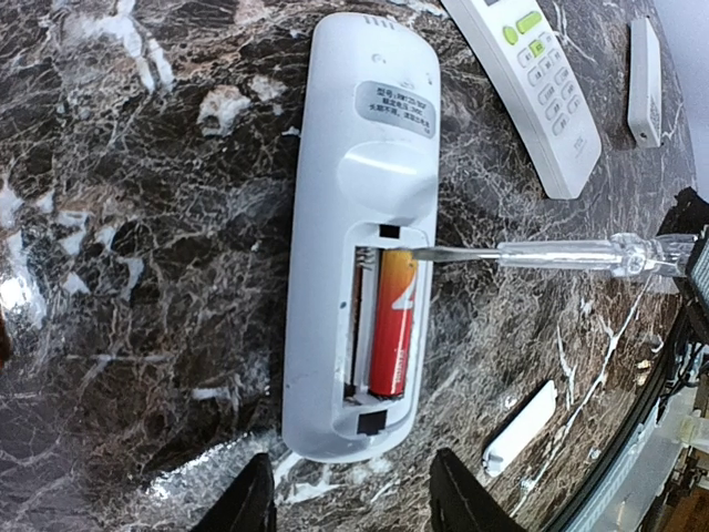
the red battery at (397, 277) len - 4 cm
